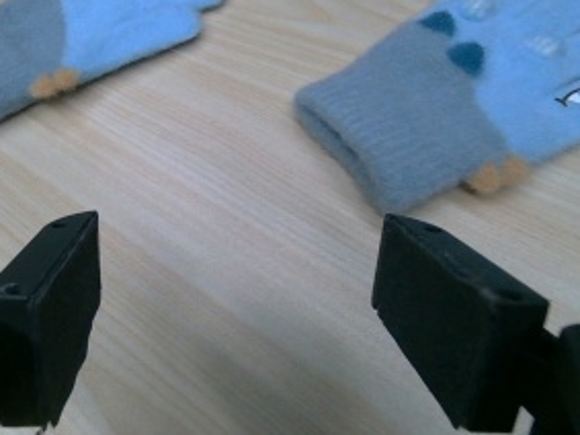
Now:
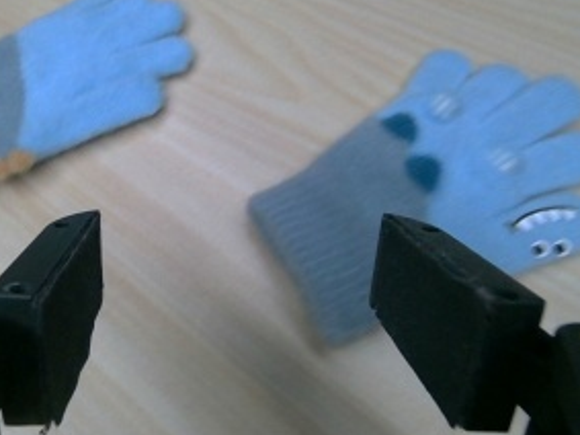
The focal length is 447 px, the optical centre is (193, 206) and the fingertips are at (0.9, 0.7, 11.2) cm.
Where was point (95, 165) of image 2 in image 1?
[137, 86]
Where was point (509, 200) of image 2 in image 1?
[555, 80]
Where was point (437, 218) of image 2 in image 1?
[485, 99]
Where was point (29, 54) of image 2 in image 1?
out of view
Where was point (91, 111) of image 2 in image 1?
[131, 36]
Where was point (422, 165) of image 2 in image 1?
[468, 48]
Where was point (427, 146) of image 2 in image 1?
[466, 39]
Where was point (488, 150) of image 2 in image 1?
[528, 39]
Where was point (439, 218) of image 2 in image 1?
[487, 98]
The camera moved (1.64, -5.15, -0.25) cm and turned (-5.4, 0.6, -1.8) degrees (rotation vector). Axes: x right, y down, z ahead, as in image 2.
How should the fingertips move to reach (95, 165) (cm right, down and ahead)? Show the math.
Same point in image 1: (137, 86)
Lens distortion: small
Corrected for the turn = (137, 86) rotated by (5.4, -0.6, 1.8) degrees = (135, 37)
Disparity in y = 37 − 165 = -128 px
Pixels from centre = 37 − 206 = -169 px
Depth = (focal length × move down − pixels from centre × move ahead) / disparity = (447 × (-5.15) − (-169) × (-0.25)) / (-128) = (-2302.05 − 42.25) / (-128) = -2344.3 / (-128) = 18.3 cm
Right of the camera = (x − centre x) × depth / focal length = (95 − 193) × 18.3 / 447 = -4.0 cm
Down from the camera = (y − centre y) × depth / focal length = (165 − 206) × 18.3 / 447 = -1.7 cm
From the fingertips = (right, down, depth) − fingertips = (-4.0, -1.7, 18.3) − (0.9, 0.7, 11.2) = (-4.9, -2.4, 7.1) cm
Between the fingers? no
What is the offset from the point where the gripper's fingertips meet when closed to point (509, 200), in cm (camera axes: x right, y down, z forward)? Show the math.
Same point in image 1: (555, 80)
Lens distortion: small
Corrected for the turn = (555, 80) rotated by (5.4, -0.6, 1.8) degrees = (563, 46)
Disparity in y = 46 − 200 = -154 px
Pixels from centre = 46 − 206 = -160 px
Depth = (focal length × move down − pixels from centre × move ahead) / disparity = (447 × (-5.15) − (-160) × (-0.25)) / (-154) = (-2302.05 − 40) / (-154) = -2342.05 / (-154) = 15.2 cm
Right of the camera = (x − centre x) × depth / focal length = (509 − 193) × 15.2 / 447 = 10.7 cm
Down from the camera = (y − centre y) × depth / focal length = (200 − 206) × 15.2 / 447 = -0.2 cm
From the fingertips = (right, down, depth) − fingertips = (10.7, -0.2, 15.2) − (0.9, 0.7, 11.2) = (9.8, -0.9, 4.0) cm
Between the fingers? no
